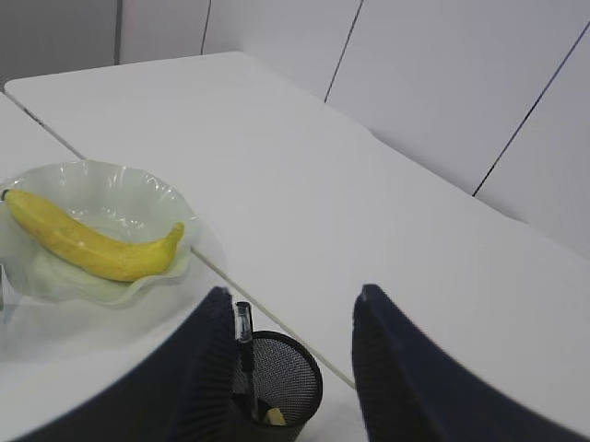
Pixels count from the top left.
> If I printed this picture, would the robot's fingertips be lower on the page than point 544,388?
no
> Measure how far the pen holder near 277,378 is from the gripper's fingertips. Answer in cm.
31.4
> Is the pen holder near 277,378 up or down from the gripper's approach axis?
down
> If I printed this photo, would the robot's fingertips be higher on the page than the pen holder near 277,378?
yes
